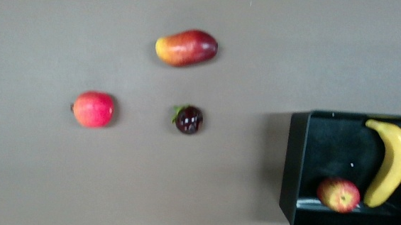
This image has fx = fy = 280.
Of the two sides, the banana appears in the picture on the right.
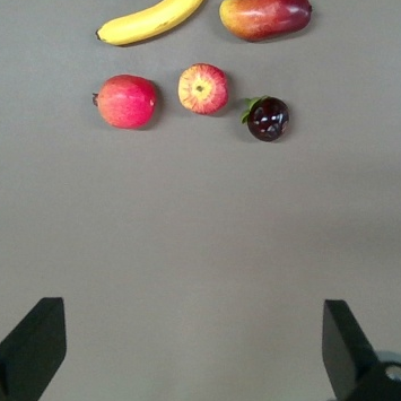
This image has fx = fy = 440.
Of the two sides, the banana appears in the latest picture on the left.
